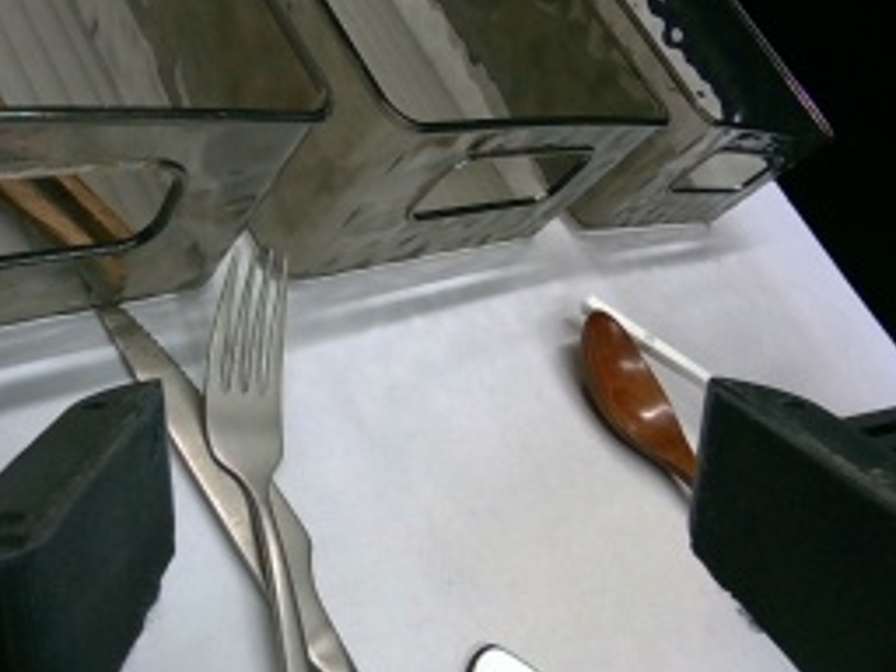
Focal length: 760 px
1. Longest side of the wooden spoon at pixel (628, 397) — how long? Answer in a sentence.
The real-world length of the wooden spoon at pixel (628, 397) comes to approximately 70 mm.
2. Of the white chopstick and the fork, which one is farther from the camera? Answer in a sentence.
Of the fork and the white chopstick, the camera is farther from the white chopstick.
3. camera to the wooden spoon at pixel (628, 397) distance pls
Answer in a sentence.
From the viewpoint of this photo, the wooden spoon at pixel (628, 397) is 300 mm away.
